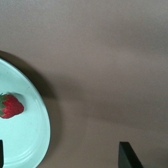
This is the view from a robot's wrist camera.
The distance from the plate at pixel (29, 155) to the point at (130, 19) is 9.0 inches.
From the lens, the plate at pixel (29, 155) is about 11.1 inches away.
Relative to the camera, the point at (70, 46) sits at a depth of 9.3 inches.
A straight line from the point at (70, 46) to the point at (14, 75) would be 3.2 inches long.
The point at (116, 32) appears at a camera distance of 8.9 inches.
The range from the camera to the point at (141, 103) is 10.0 inches.
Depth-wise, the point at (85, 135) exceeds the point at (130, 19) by 2.2 inches.
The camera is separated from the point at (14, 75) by 9.9 inches.
